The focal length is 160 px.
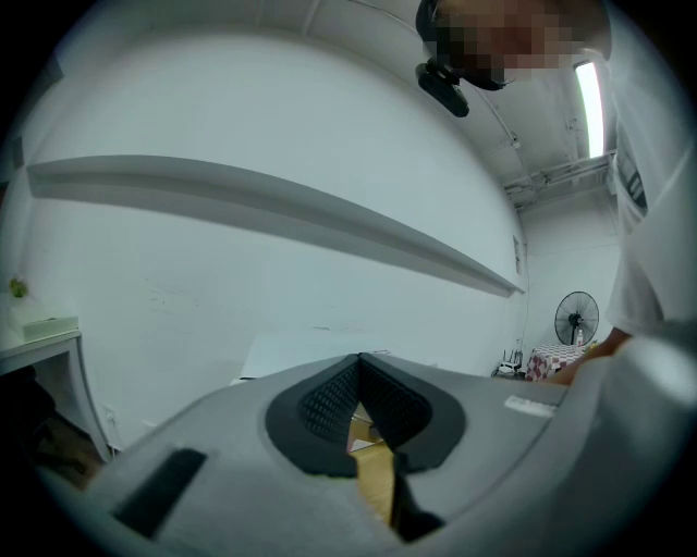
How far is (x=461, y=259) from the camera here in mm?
1028

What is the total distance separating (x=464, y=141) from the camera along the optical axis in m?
1.240

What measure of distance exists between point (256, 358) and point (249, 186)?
0.590m

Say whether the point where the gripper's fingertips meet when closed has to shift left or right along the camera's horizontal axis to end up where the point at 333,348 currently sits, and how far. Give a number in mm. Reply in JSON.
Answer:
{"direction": "left", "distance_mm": 55}

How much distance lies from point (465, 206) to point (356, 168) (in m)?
0.921

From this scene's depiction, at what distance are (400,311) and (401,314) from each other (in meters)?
0.020

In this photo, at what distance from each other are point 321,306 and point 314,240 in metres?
0.277

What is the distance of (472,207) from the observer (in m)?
1.071

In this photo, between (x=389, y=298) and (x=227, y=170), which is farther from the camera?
(x=389, y=298)

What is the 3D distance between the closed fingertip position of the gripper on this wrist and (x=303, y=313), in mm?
573

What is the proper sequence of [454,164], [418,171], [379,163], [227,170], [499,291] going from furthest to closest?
1. [499,291]
2. [454,164]
3. [418,171]
4. [379,163]
5. [227,170]

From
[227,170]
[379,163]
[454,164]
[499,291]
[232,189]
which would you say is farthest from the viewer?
[499,291]

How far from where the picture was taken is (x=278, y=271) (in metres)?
0.604

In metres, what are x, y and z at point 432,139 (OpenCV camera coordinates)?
(0.600, -1.008, 0.919)

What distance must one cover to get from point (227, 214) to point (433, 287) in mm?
1163

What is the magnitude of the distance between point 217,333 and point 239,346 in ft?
0.310

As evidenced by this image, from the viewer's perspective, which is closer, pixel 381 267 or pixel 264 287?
pixel 264 287

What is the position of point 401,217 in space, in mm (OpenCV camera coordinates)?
(227, -271, 697)

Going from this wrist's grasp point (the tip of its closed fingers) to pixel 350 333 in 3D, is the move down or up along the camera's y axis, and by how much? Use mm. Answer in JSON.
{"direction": "down", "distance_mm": 201}

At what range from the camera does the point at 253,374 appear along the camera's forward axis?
227 millimetres

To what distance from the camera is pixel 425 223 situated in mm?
772

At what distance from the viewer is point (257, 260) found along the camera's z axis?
0.572 m

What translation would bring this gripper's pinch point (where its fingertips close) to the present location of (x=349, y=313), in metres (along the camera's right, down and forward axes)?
(-0.016, 0.113, 0.617)

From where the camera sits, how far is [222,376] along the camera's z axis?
0.477m

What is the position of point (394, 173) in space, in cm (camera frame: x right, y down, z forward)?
(21.2, -50.1, 70.3)

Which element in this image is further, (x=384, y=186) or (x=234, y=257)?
(x=384, y=186)

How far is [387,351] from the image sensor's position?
0.442m
